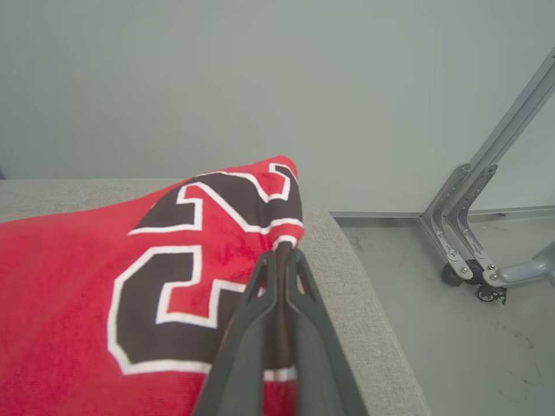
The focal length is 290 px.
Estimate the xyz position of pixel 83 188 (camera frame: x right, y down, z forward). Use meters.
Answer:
(-0.173, -0.017, 0.252)

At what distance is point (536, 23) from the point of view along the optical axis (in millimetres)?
482

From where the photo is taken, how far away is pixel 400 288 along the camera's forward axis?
26.80 inches

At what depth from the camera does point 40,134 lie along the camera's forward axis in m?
0.476

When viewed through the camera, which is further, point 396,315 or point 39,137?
point 396,315

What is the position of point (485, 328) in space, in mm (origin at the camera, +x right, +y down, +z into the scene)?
(481, 279, 636)

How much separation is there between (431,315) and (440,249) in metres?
0.183

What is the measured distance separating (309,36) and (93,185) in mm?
369

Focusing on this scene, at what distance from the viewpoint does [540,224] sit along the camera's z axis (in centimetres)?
98.0

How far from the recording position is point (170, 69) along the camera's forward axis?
445mm

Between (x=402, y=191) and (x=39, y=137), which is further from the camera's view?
(x=402, y=191)

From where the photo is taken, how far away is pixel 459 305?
67.1cm

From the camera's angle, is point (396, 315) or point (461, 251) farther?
point (461, 251)

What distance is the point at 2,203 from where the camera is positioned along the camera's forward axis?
0.710ft

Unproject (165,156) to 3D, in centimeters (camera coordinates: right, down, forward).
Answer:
(-21.3, -9.7, 54.6)

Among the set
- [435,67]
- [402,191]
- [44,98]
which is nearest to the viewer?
[44,98]

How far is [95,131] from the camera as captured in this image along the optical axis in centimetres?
48.9

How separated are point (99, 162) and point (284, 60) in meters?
0.376

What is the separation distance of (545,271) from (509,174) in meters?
0.257

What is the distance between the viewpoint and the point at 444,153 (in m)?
0.658

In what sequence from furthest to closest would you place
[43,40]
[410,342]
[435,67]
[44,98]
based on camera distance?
1. [410,342]
2. [435,67]
3. [44,98]
4. [43,40]

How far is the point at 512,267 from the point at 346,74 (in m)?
0.614

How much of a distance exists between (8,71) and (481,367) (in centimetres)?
98.8
